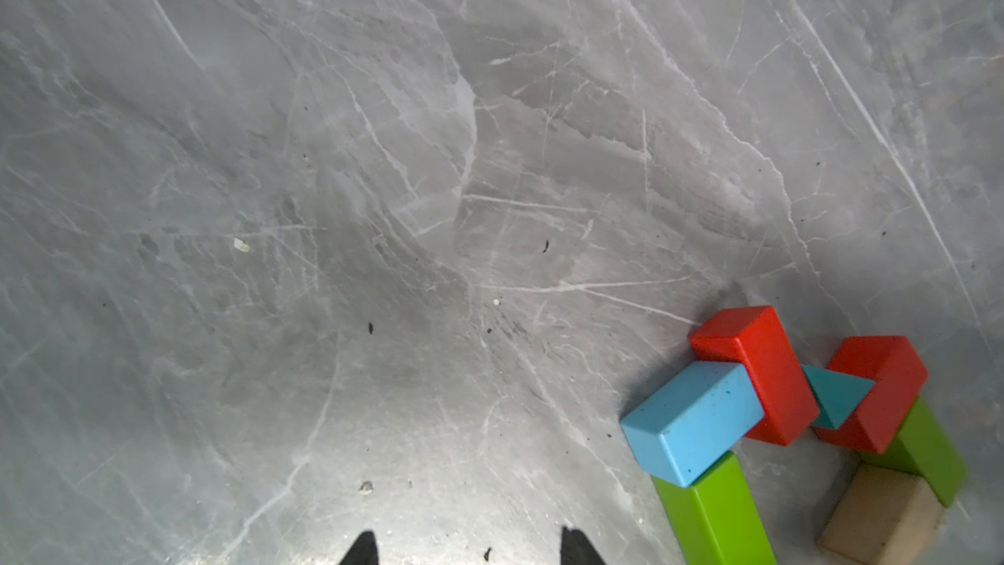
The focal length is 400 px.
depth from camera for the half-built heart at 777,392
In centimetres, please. around 19 centimetres
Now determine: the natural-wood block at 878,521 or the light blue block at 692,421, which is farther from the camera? the natural-wood block
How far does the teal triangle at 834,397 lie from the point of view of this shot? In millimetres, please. around 204 millimetres
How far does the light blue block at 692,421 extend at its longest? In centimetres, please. around 6 centimetres
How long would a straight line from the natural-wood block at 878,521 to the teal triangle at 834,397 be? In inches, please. around 3 inches
